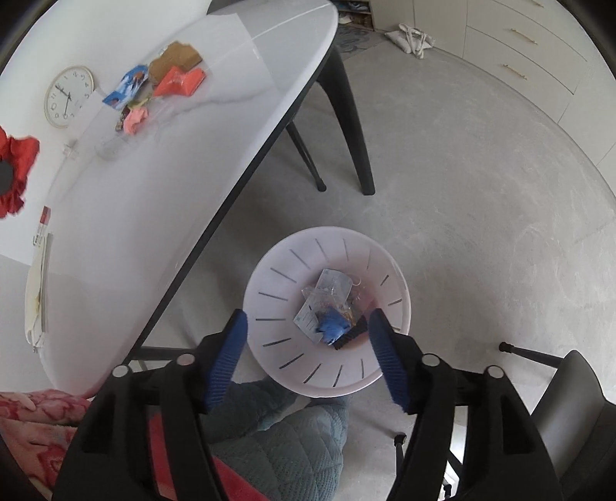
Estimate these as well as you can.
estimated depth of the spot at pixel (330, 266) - 47.7 cm
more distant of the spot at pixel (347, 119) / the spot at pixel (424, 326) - The spot at pixel (424, 326)
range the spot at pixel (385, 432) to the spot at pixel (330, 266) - 69.4 cm
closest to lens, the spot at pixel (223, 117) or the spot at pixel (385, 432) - The spot at pixel (223, 117)
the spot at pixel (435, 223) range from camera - 80.7 cm
